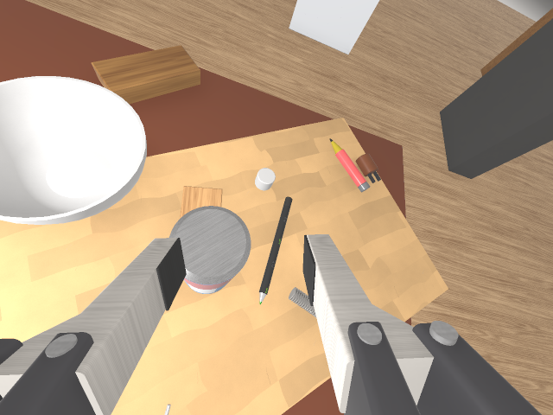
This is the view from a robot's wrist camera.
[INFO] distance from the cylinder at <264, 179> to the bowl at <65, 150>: 23.5 cm
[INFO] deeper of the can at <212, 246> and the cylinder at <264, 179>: the cylinder
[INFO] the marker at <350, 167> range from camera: 37.3 cm
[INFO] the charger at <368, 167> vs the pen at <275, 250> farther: the charger
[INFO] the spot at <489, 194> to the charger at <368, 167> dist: 180.3 cm
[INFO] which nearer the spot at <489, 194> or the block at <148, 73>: the block at <148, 73>
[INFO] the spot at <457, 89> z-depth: 203.8 cm
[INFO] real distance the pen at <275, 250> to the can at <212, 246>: 14.8 cm
